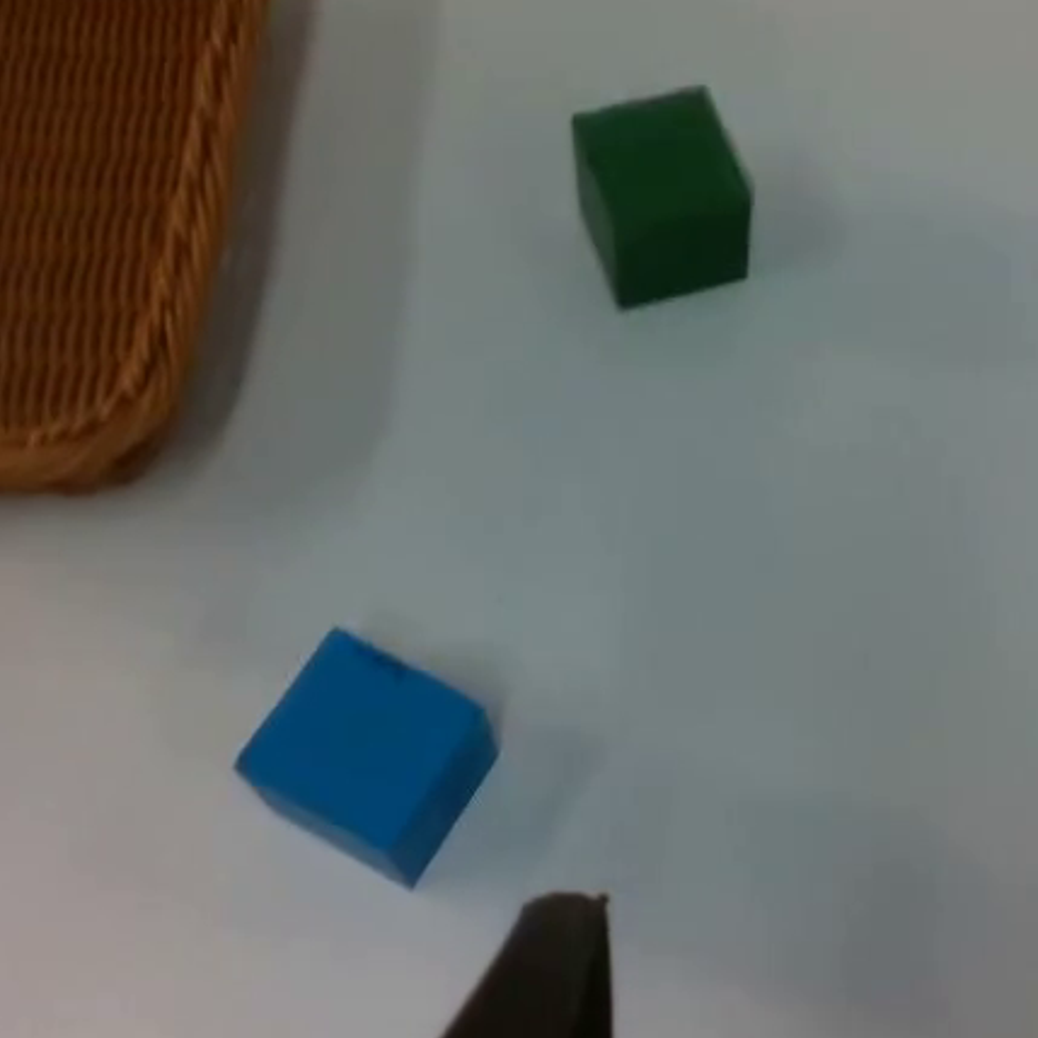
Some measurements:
The nearer to the camera, of the blue cube at (366, 751) and the green cube at (661, 192), is the blue cube.
A gripper closing on the blue cube at (366, 751) needs an opening of about 6.1 cm.
